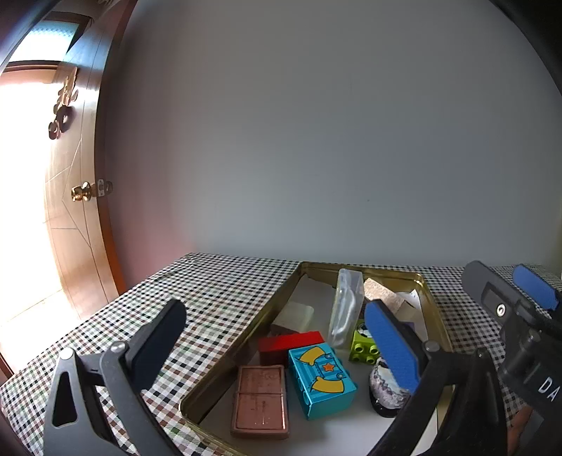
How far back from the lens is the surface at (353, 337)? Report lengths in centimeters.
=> 21.3cm.
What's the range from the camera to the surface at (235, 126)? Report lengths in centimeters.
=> 47.4cm, roughly.
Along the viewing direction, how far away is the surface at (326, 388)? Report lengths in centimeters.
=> Close to 14.0cm.
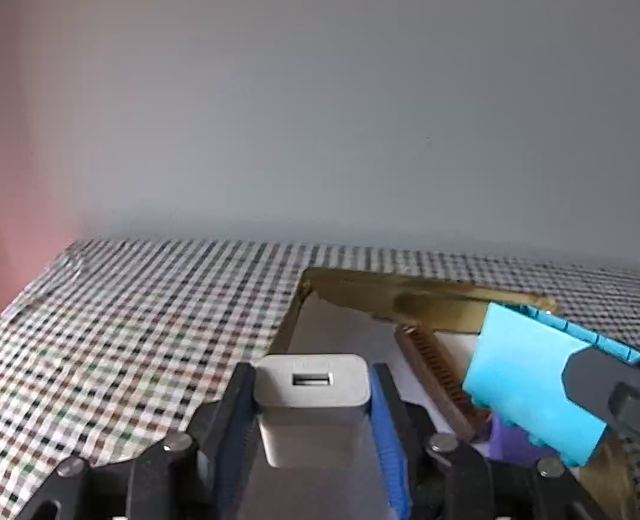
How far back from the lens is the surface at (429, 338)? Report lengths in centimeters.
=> 24.5cm.
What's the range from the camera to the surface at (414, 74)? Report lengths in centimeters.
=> 34.2cm, roughly.
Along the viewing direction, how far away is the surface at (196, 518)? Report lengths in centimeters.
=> Close to 6.3cm.
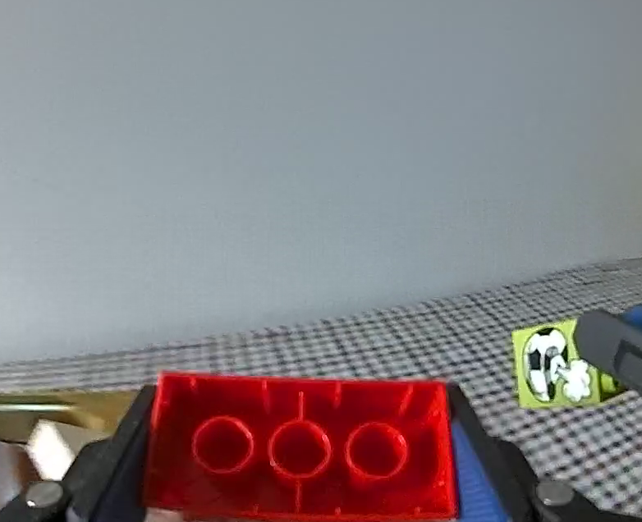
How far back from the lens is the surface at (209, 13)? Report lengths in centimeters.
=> 39.4cm.
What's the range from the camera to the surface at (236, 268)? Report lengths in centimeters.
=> 47.6cm, roughly.
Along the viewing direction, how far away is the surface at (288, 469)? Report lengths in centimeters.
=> Close to 9.6cm.
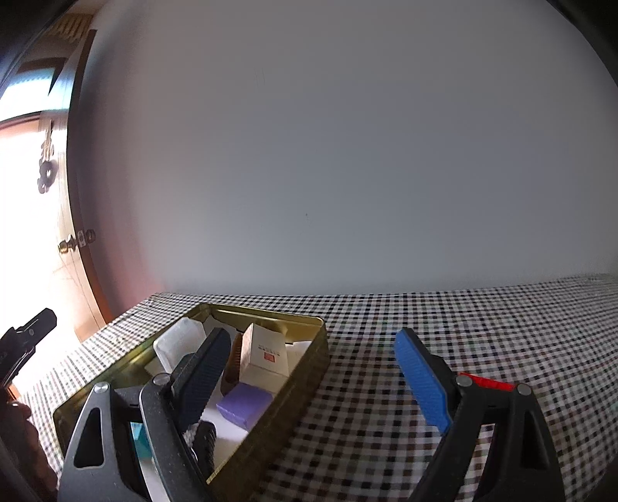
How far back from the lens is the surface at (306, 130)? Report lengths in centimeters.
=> 35.3cm.
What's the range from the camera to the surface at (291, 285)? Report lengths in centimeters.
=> 47.2cm, roughly.
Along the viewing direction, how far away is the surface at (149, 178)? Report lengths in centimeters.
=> Close to 49.1cm.
